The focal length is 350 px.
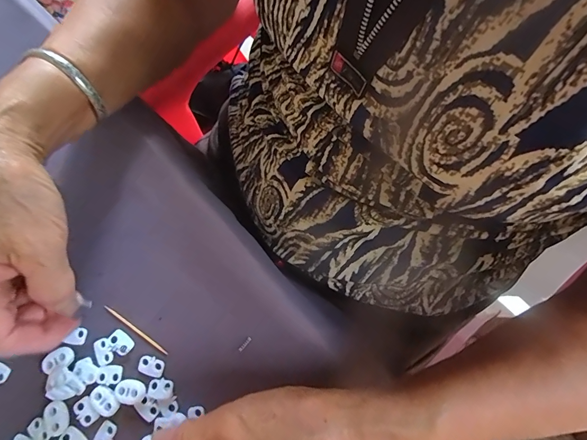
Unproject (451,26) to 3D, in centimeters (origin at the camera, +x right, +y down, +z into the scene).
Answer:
(6.2, -7.5, 13.5)

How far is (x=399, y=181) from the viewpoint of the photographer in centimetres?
20.7

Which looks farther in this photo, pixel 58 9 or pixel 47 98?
pixel 58 9

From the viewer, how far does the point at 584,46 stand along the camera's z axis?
11.4 cm

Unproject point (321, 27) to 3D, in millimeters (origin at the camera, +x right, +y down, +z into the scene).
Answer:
(15, -102, 185)

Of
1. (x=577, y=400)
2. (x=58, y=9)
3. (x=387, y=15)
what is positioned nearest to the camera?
(x=387, y=15)

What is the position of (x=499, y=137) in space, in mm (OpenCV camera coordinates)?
(88, -35, 146)

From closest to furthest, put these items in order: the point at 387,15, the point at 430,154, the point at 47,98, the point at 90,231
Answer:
the point at 387,15
the point at 430,154
the point at 47,98
the point at 90,231

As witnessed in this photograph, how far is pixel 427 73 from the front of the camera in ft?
0.51

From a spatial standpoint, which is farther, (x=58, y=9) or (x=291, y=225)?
(x=58, y=9)

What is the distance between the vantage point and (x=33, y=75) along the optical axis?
22.3 centimetres

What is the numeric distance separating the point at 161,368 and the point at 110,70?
0.22 metres

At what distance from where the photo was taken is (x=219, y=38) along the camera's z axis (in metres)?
0.35

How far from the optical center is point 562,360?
0.20 m

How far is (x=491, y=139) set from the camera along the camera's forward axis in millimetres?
149

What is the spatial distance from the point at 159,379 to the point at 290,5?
259mm

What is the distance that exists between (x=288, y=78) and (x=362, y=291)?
17.8 centimetres

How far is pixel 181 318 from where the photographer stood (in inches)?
10.57

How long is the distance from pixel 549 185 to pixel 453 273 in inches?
5.03

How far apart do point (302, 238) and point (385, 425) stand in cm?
14.3

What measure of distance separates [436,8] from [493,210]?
0.334 ft

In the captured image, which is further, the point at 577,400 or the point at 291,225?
the point at 291,225

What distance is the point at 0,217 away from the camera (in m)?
0.19
